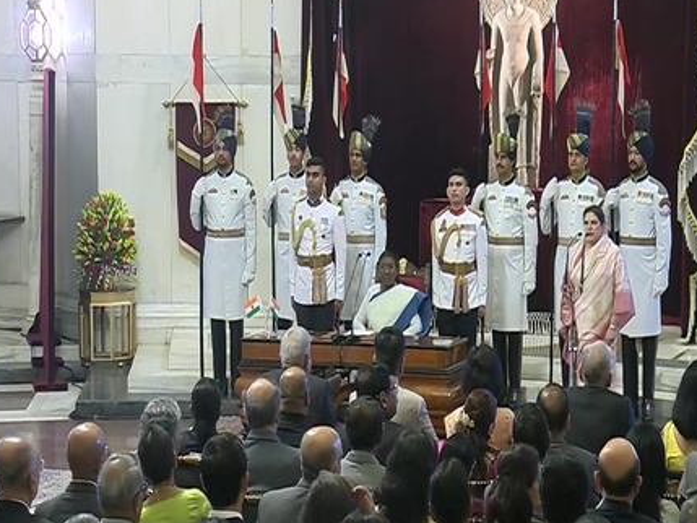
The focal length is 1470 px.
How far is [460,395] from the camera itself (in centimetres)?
851

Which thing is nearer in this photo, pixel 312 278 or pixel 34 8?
pixel 312 278

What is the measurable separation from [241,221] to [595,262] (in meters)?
2.60

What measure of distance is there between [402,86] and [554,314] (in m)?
3.36

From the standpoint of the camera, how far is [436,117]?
12.7 m

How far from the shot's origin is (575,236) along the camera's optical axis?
9651mm

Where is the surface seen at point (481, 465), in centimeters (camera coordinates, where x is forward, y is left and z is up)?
(547, -50, -76)

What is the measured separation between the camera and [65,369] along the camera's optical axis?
38.5 ft

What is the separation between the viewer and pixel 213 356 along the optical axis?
413 inches

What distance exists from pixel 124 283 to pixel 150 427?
6753 mm

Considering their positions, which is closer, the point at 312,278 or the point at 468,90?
the point at 312,278

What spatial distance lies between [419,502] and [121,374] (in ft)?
21.5

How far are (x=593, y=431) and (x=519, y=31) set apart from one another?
257 inches

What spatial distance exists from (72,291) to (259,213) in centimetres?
213

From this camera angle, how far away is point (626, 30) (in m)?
12.0

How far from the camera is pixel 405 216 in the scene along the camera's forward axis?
1264cm

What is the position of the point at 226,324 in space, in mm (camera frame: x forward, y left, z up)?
(10760, 888, -456)

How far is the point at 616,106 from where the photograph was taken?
1010 centimetres

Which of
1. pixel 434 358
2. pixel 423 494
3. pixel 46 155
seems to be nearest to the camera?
pixel 423 494

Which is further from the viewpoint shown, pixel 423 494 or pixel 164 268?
pixel 164 268

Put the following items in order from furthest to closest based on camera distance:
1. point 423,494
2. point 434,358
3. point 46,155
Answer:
point 46,155 > point 434,358 > point 423,494

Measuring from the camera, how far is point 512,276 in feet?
32.1

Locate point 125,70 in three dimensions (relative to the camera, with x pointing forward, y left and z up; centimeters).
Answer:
(1197, 180, 154)
